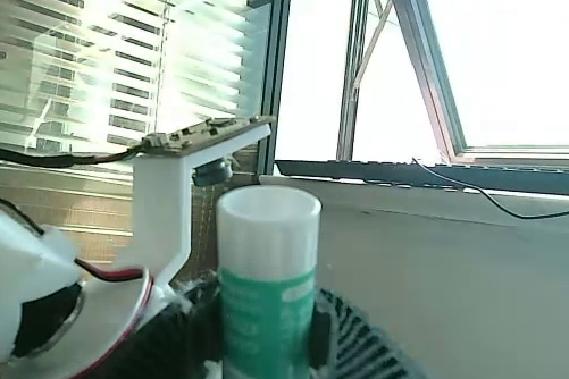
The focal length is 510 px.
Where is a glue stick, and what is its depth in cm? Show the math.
Pixel: (267, 300)
Edge pixels: (223, 325), (309, 329)
Size in pixels = √((309 - 223)² + (329 - 325)²) = 86 px
Physical size ≈ 1.9 cm
Depth = focal length · physical size / size in pixels = 510 · 1.9 / 86 = 11.3 cm
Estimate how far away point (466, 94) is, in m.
1.006
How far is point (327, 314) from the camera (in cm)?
11.2
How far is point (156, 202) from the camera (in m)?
0.169
